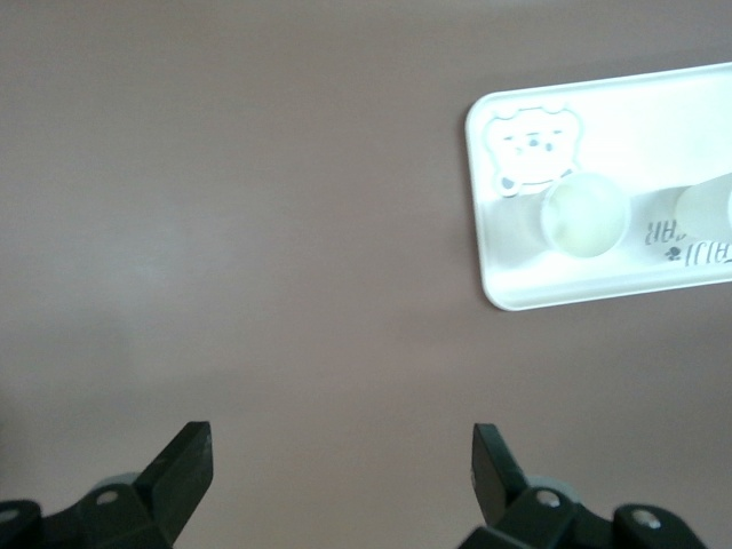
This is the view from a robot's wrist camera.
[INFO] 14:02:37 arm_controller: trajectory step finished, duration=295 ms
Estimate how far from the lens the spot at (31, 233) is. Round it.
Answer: 45cm
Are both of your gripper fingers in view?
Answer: Yes, both black fingers are visible at the bottom.
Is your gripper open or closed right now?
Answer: It is open, with its two fingers spread apart.
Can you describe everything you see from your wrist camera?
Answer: I see a plain greyish-brown surface with a white rectangular tray at the upper right, partly cut off by the edge of the view. The tray has a cartoon animal face printed on it and holds two pale, cup-like objects. My two black gripper fingers show at the bottom.
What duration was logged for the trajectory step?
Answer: 295 ms
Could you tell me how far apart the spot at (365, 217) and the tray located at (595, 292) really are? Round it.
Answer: 25cm
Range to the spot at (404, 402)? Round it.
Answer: 48cm
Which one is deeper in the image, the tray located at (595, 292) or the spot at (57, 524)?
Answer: the tray located at (595, 292)
